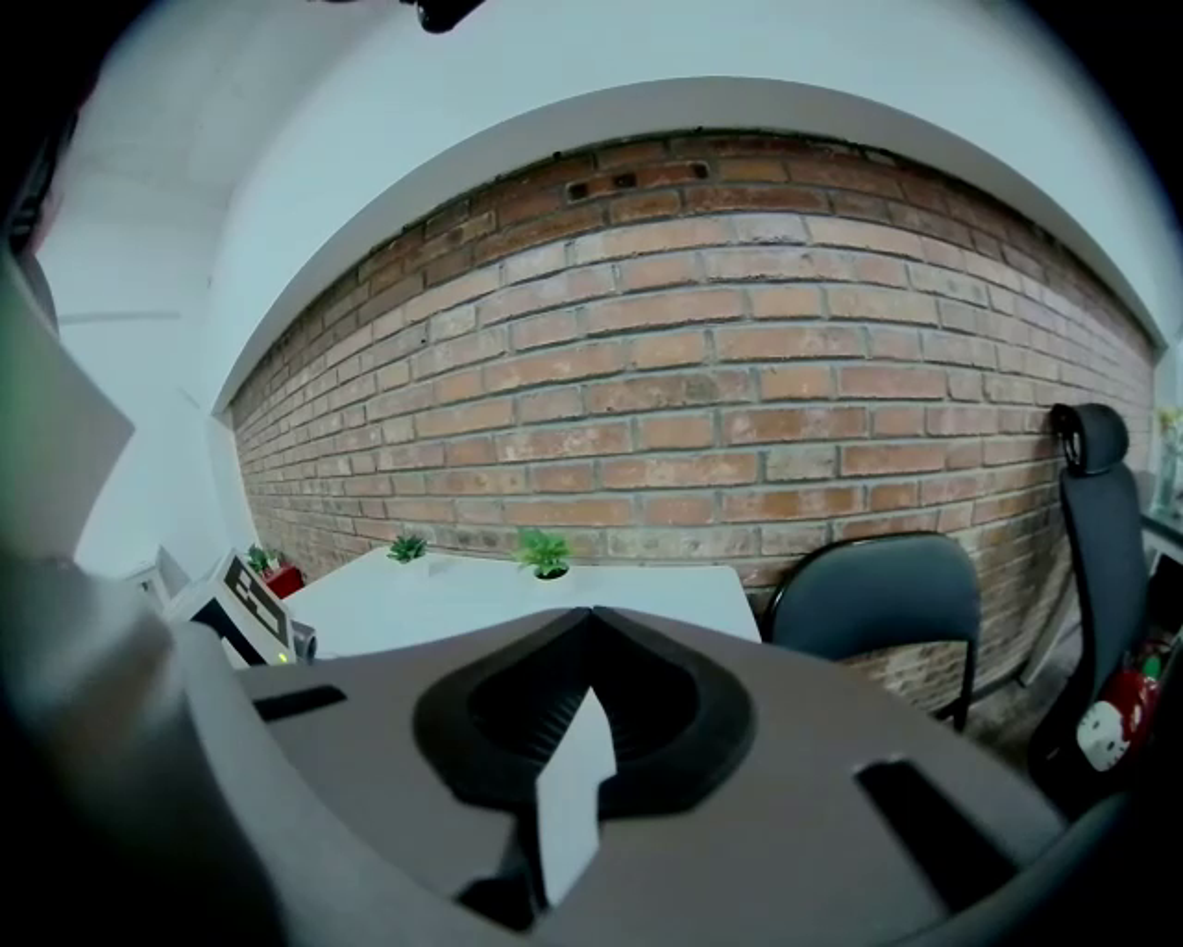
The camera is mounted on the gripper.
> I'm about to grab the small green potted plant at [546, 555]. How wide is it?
66 mm
